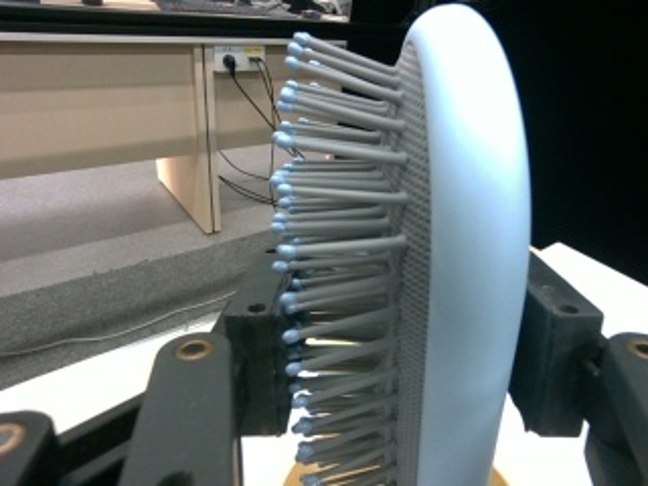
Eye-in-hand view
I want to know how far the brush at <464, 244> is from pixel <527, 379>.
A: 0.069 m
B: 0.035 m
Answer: B
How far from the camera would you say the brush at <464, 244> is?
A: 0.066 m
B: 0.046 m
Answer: A
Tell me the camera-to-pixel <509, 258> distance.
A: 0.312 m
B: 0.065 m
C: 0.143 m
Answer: B
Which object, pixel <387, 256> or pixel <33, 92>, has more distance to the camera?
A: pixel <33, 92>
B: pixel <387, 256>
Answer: A
